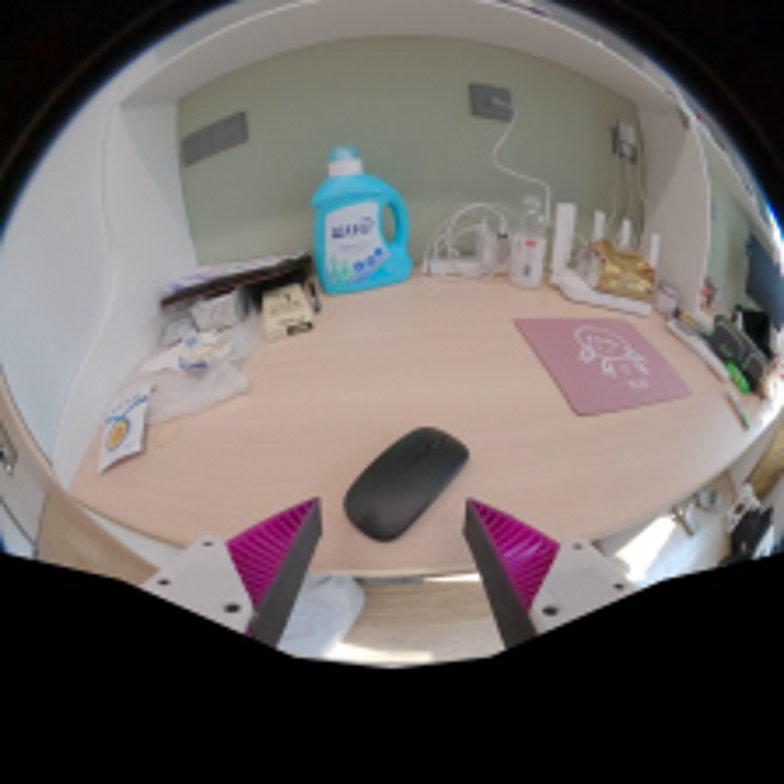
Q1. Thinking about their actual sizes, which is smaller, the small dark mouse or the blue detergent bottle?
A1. small dark mouse

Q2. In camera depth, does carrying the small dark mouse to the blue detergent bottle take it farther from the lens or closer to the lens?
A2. farther

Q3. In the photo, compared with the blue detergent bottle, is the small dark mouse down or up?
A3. down

